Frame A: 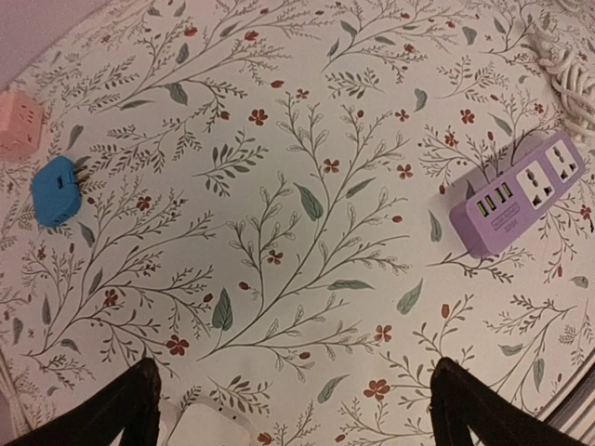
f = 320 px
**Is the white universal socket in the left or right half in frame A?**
Right.

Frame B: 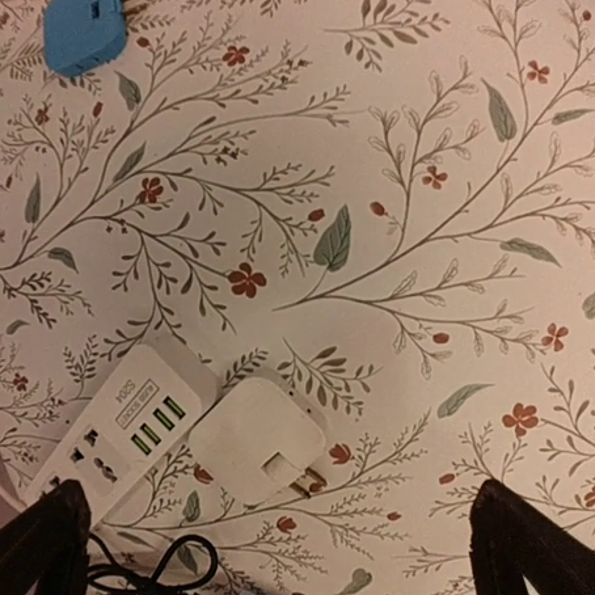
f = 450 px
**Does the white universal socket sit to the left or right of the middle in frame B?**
Left.

